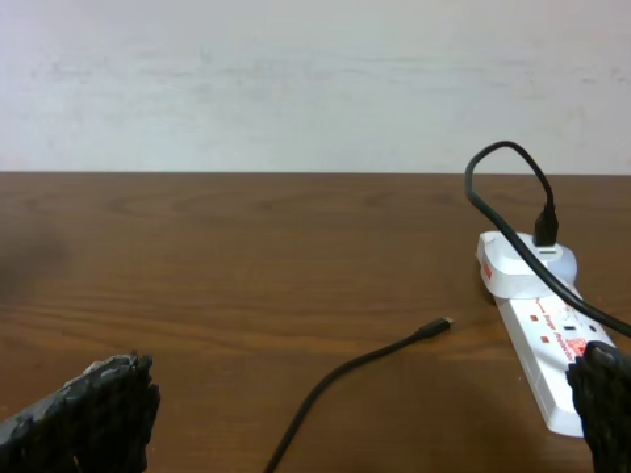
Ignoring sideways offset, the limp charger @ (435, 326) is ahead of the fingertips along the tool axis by 20.7 centimetres.
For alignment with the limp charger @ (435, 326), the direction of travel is right.
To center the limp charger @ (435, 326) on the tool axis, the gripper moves 6.5 centimetres to the right and 13.6 centimetres down.
